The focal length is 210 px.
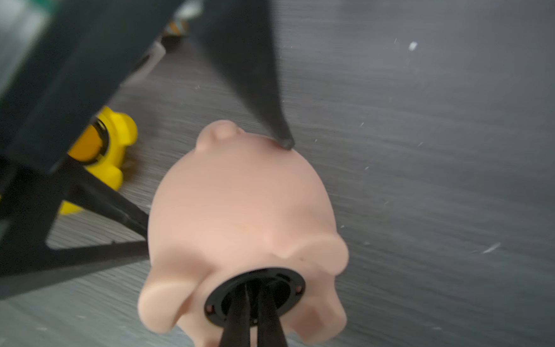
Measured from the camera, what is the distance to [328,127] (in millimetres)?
225

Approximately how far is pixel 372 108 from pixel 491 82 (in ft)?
0.397

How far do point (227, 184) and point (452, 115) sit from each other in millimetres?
241

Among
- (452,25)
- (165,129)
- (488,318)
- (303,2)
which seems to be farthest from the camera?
(303,2)

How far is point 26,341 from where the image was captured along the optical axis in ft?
0.547

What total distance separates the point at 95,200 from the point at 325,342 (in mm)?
173

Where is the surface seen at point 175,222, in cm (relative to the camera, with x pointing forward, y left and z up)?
(8.3, 4.1, -1.8)

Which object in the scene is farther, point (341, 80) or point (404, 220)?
point (341, 80)

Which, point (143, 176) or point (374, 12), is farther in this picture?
point (374, 12)

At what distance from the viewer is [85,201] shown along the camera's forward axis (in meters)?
0.106

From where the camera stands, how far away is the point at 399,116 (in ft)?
0.738

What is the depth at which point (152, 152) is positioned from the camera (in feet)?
0.755

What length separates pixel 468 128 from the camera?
21.4cm

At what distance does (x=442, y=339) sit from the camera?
153 mm

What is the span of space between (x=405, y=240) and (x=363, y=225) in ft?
0.106

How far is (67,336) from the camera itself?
16.6 cm

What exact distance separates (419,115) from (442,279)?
14.1 cm

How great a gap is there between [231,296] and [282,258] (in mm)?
29

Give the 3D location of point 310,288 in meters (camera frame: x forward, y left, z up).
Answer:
(0.095, -0.014, -0.047)

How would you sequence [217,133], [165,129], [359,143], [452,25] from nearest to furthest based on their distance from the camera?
[217,133] → [359,143] → [165,129] → [452,25]

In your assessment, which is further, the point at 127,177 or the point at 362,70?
the point at 362,70

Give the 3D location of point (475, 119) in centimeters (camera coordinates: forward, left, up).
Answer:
(21.8, -18.8, 4.8)

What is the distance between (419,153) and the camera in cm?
20.8
